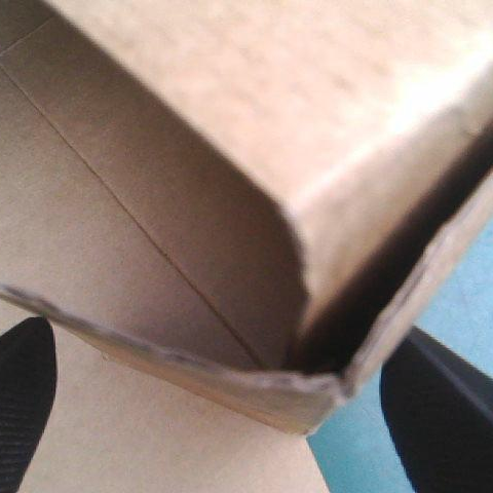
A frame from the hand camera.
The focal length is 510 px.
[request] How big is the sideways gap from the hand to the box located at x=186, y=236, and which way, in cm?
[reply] 1.5 cm left, roughly.
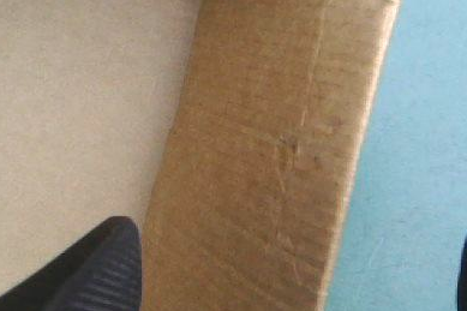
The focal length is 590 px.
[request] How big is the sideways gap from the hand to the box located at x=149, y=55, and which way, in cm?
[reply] 6.4 cm left, roughly.
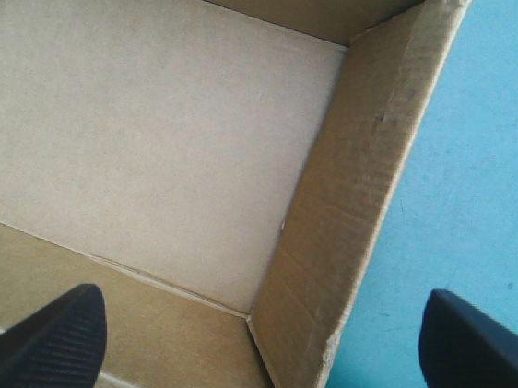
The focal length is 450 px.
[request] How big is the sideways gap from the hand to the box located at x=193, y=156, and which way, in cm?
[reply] 4.3 cm left, roughly.
